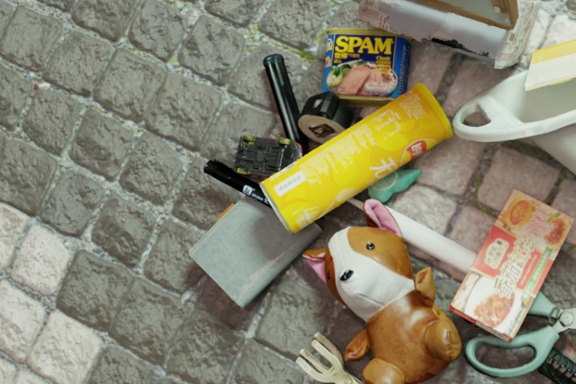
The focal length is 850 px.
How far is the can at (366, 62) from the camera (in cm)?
99.8
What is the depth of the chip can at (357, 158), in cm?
94.1
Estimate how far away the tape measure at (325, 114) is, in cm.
98.9
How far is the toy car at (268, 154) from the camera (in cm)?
100.3
